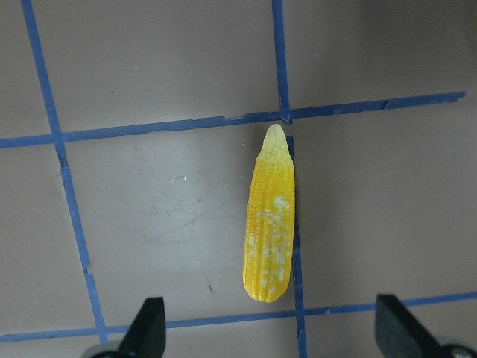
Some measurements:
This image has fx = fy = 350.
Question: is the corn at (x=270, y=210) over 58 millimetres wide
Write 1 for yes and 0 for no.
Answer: 0

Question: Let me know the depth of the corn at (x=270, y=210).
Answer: 33.5 centimetres

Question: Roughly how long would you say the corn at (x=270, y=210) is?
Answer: 18.2 centimetres

